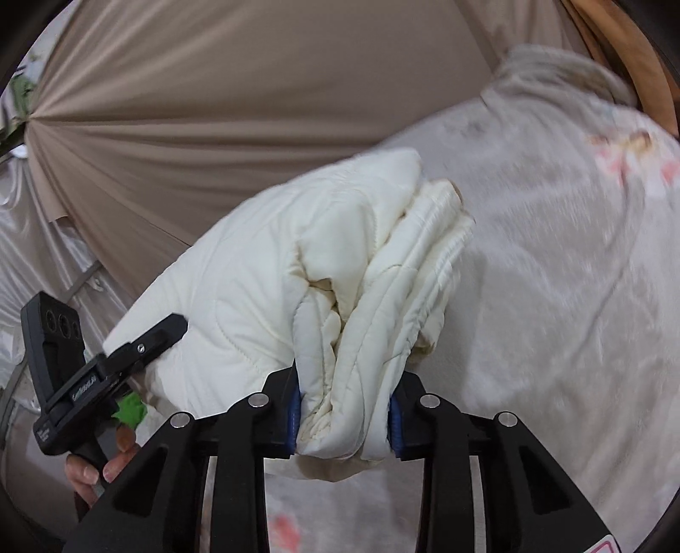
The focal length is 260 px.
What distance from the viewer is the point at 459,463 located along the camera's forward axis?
45 millimetres

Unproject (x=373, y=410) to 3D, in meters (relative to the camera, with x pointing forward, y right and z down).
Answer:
(0.074, 0.011, 0.038)

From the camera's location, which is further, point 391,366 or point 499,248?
point 499,248

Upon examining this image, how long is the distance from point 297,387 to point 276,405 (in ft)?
0.033

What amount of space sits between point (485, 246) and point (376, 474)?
23.7 centimetres

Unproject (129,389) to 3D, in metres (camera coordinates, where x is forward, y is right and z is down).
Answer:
(0.180, -0.204, 0.099)

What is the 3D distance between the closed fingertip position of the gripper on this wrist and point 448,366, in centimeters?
10.5

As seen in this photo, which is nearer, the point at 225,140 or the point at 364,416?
the point at 364,416

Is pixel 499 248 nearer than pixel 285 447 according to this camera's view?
No

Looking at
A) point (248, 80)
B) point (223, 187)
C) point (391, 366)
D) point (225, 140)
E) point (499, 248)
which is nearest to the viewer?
point (391, 366)

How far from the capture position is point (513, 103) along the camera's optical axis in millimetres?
312

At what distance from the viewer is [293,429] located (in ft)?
0.220

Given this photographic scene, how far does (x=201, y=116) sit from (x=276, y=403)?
0.633 m

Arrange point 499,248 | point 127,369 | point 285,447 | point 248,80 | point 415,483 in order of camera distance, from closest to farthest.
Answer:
point 285,447 < point 415,483 < point 127,369 < point 499,248 < point 248,80

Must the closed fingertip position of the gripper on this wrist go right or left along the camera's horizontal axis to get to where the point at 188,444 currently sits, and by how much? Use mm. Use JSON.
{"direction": "left", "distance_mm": 42}

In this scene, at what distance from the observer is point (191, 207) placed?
2.122 ft

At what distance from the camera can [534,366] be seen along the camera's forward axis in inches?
5.53

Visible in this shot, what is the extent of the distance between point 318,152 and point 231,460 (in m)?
0.616

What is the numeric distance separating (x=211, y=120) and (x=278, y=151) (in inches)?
7.17

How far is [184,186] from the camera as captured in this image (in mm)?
584

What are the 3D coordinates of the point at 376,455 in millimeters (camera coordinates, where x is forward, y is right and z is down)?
(72, 13, 55)

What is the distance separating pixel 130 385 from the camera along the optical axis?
18.3cm

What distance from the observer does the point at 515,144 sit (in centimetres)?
28.7

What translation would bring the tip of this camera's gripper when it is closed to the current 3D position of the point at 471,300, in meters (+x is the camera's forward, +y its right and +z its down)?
(0.089, 0.121, -0.025)

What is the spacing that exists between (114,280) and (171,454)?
1118 millimetres

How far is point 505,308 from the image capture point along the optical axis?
0.614ft

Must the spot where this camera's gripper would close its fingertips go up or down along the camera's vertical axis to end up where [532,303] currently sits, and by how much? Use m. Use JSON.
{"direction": "up", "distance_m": 0.024}
